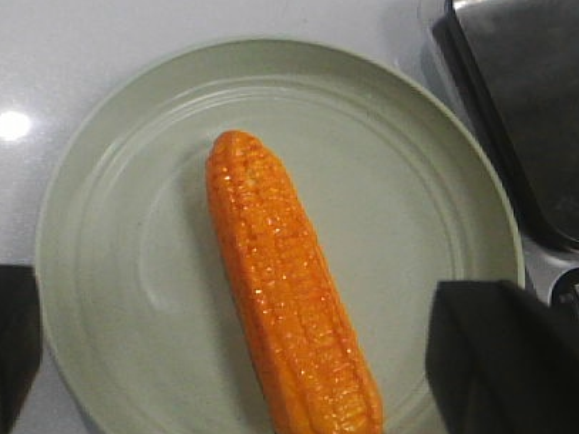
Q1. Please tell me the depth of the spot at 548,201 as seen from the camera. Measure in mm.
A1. 301

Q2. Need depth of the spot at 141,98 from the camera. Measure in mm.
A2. 303

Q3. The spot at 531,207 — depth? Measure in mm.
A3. 302

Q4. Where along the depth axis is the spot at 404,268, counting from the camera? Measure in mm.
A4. 312

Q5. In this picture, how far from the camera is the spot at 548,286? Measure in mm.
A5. 303

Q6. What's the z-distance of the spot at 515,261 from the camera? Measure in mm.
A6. 297

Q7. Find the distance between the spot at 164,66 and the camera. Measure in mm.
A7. 303

